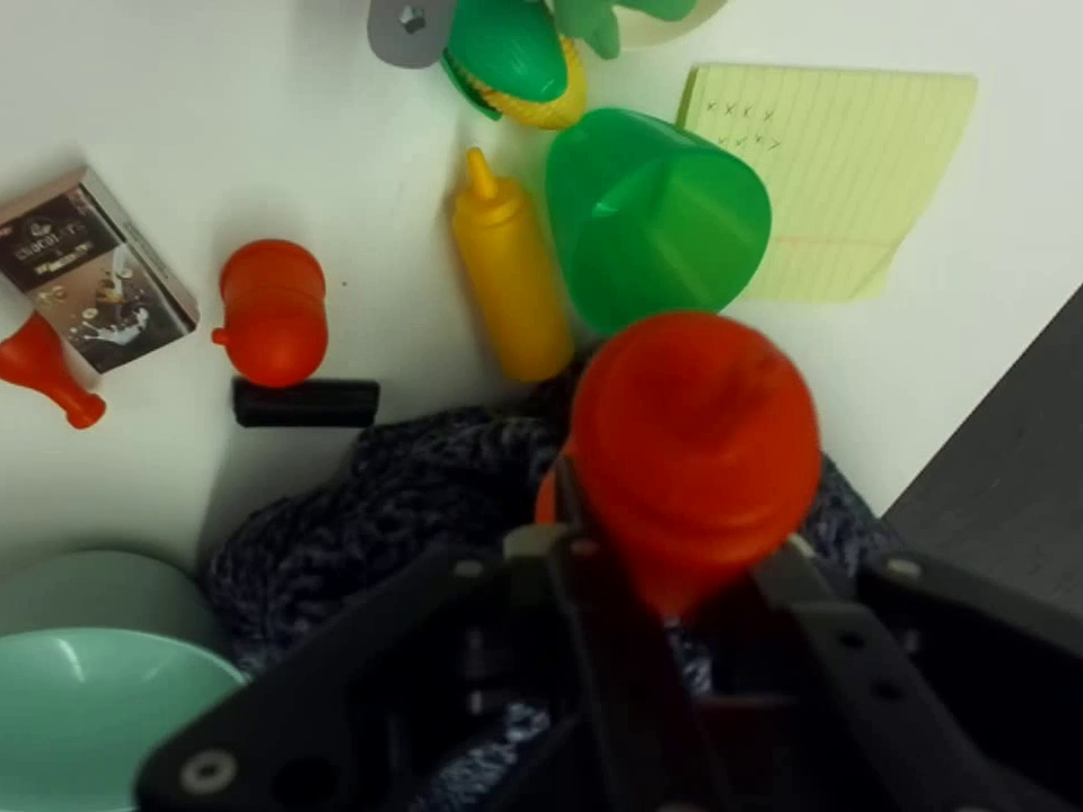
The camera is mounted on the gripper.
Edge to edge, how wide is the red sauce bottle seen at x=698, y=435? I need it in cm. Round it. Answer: I'd put it at 4 centimetres.
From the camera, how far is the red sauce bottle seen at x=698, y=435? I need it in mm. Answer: It's roughly 121 millimetres from the lens.
